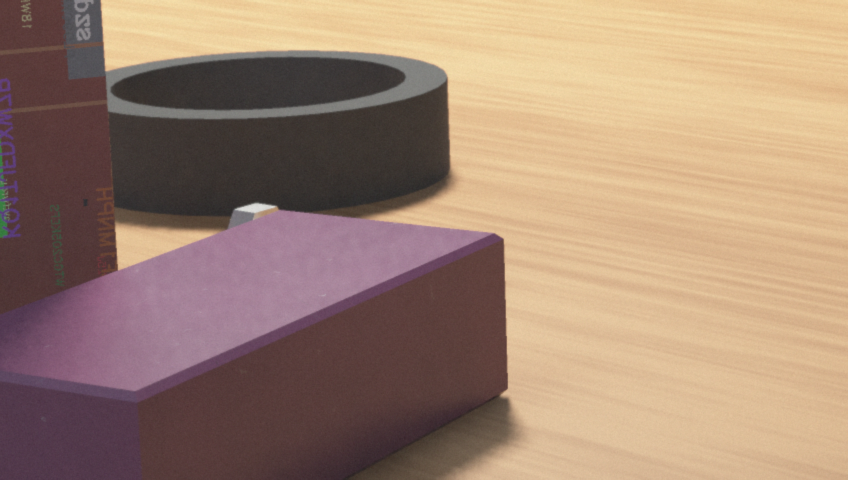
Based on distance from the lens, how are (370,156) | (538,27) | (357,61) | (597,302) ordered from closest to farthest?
(597,302)
(370,156)
(357,61)
(538,27)

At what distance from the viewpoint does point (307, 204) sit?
0.635 meters

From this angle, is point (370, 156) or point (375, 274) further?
point (370, 156)

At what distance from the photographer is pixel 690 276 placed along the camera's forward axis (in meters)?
0.564

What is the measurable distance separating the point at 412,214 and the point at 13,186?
0.562ft

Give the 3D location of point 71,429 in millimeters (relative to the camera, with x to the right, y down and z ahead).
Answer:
(-53, 28, 394)

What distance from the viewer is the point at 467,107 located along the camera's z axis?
0.760 metres

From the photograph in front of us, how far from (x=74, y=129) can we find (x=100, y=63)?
1.3 centimetres

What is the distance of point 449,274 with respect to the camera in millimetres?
461

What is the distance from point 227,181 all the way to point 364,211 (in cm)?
3.4

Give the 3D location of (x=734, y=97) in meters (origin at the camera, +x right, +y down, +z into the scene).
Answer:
(0.090, -0.041, 0.761)

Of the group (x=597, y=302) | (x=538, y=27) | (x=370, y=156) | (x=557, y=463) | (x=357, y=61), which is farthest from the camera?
(x=538, y=27)

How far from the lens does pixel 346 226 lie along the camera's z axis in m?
0.485

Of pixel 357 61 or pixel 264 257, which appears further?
pixel 357 61

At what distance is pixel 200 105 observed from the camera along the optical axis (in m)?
0.710

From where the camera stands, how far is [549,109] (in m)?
0.753

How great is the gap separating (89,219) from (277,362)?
3.04 inches

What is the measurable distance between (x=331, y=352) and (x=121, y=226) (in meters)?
0.207

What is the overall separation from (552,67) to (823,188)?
19.1cm

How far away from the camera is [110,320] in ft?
1.399

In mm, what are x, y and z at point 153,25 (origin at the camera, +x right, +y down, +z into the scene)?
(-96, -76, 930)

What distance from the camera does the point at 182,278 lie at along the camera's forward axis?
45.2cm
